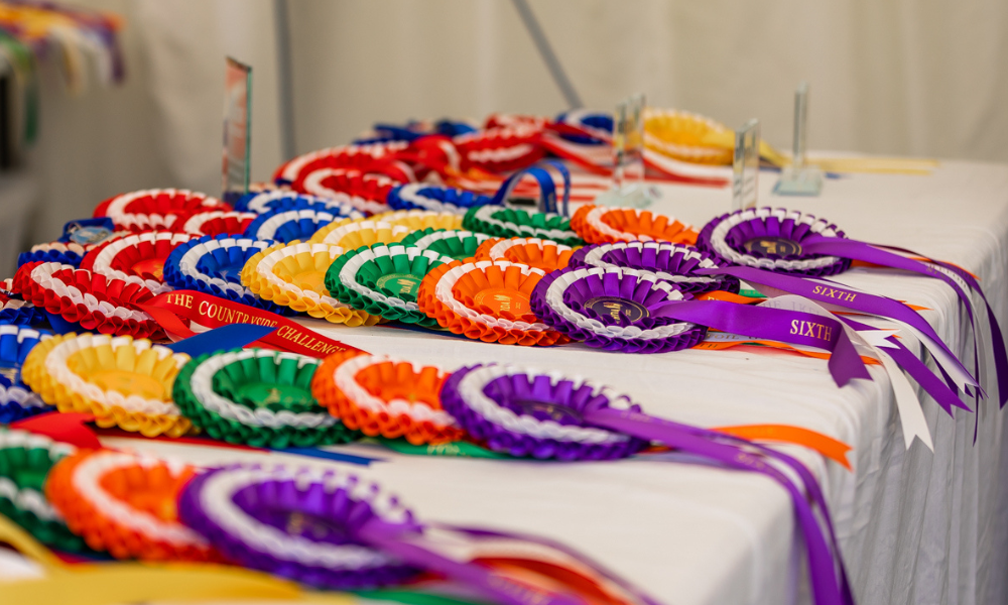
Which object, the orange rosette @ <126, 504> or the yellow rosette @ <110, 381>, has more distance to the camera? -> the yellow rosette
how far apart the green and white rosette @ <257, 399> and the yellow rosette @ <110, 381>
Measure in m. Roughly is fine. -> approximately 0.09 meters
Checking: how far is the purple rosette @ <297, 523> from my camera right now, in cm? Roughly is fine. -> approximately 63 centimeters
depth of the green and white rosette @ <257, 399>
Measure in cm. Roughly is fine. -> approximately 77 centimeters
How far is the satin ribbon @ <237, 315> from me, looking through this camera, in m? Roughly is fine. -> approximately 0.94 meters
